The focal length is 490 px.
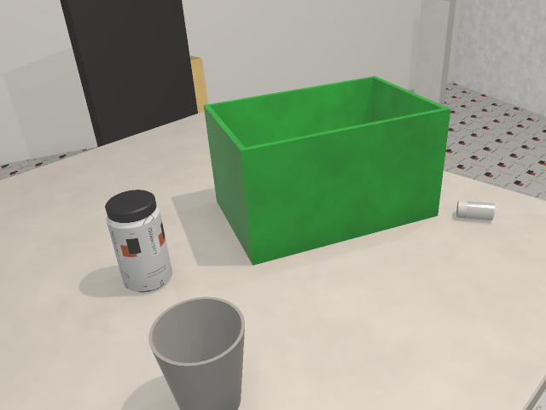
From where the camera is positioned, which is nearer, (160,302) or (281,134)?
(160,302)

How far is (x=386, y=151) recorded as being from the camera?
25.94 inches

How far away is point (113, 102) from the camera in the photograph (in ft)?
7.355

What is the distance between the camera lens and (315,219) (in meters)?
0.669

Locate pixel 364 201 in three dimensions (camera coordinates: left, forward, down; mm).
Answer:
(-129, 685, -5)

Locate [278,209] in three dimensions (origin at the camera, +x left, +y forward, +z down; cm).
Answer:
(-0.7, 64.1, 0.6)

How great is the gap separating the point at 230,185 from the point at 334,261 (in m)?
0.180

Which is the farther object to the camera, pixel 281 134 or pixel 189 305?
pixel 281 134

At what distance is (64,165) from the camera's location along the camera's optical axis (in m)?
1.010

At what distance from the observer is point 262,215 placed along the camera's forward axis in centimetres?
63.6

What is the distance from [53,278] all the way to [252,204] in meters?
0.298

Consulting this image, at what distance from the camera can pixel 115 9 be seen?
6.940 feet

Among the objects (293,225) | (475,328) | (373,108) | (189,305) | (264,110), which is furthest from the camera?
(373,108)

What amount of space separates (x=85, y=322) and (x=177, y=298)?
111mm

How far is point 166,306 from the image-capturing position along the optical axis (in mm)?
605

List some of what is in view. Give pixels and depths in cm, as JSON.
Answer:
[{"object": "jar", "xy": [138, 240], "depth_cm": 58.7}, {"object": "battery", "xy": [475, 210], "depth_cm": 71.8}, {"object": "cup", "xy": [199, 342], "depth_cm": 48.3}]

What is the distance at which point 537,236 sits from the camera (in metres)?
0.685

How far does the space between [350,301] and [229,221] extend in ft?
0.832
